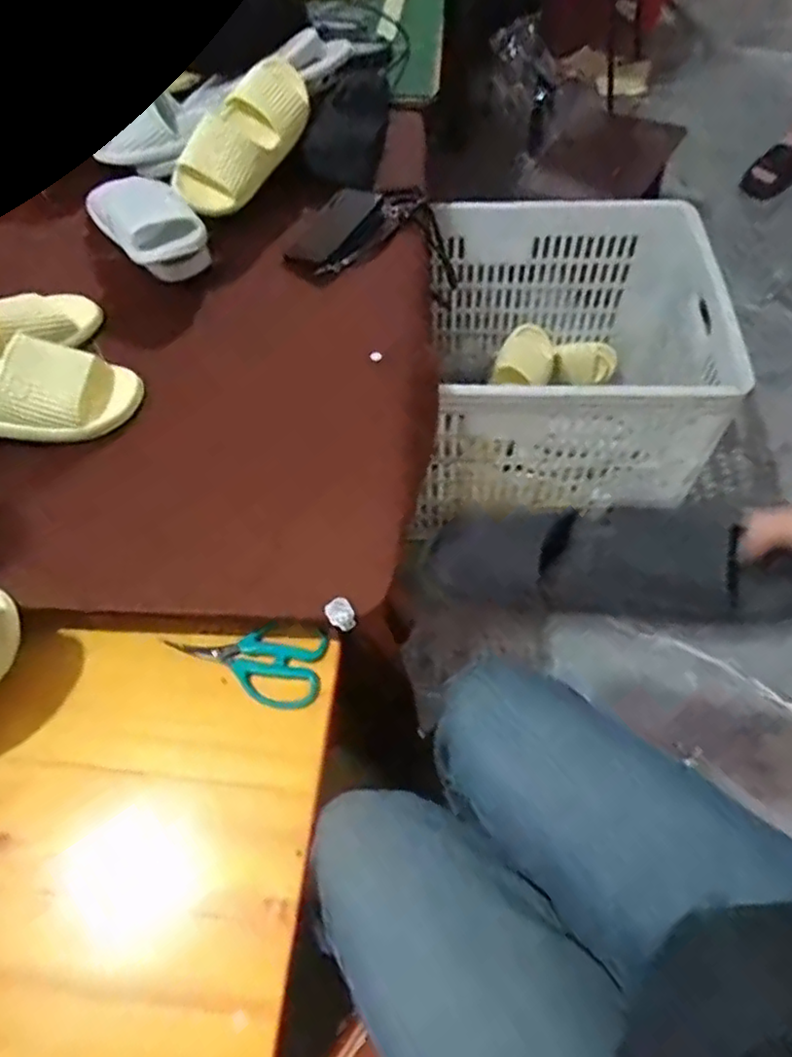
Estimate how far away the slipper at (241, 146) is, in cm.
94.1
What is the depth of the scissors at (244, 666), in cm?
61.0
